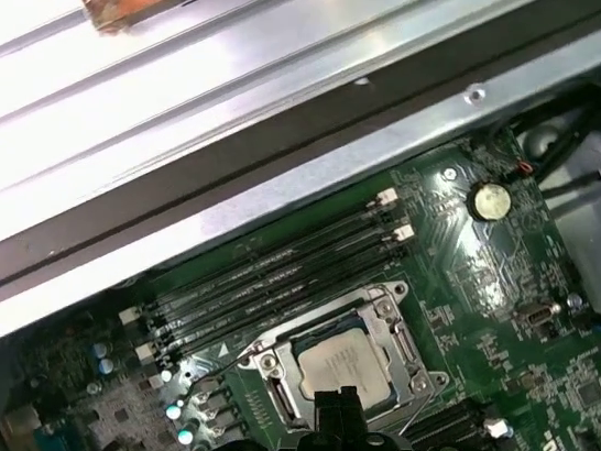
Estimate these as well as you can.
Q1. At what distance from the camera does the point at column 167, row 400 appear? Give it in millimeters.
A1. Roughly 238 millimeters from the viewpoint.

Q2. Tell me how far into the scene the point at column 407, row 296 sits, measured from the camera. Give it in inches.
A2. Close to 9.5 inches.

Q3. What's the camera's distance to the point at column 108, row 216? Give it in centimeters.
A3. 9.1 centimeters from the camera.

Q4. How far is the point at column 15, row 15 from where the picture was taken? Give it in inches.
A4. It's roughly 10.5 inches from the lens.

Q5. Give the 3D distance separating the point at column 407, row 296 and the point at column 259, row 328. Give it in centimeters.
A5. roughly 8.4 centimeters

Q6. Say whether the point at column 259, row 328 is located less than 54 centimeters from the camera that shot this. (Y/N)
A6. Y

